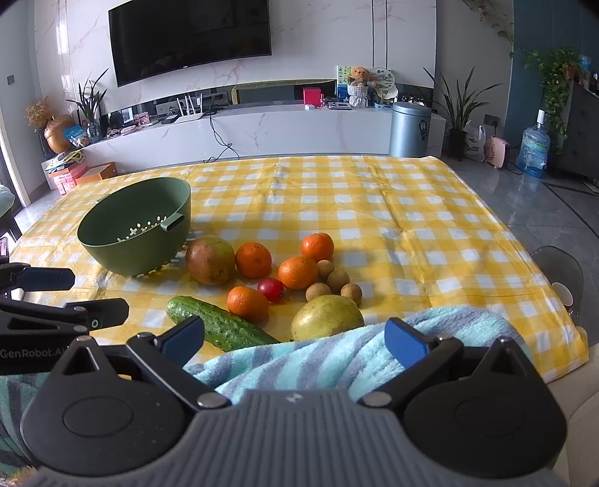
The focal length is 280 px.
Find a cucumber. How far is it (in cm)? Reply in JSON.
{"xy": [227, 332], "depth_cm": 25.7}
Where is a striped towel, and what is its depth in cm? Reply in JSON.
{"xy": [354, 360], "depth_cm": 15.3}
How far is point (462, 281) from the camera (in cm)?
32.6
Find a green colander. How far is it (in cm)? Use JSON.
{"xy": [148, 200], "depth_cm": 45.5}
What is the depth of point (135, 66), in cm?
149.1
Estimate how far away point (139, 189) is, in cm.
44.3
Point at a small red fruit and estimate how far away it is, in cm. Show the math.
Pixel: (269, 286)
Edge pixels: (261, 279), (281, 297)
Span in pixels = sqrt((281 - 261)**2 + (297 - 279)**2) = 27 px
Actual span ~ 3.1 cm
Depth = focal length * actual span / span in pixels = 280 * 3.1 / 27 = 32.1 cm
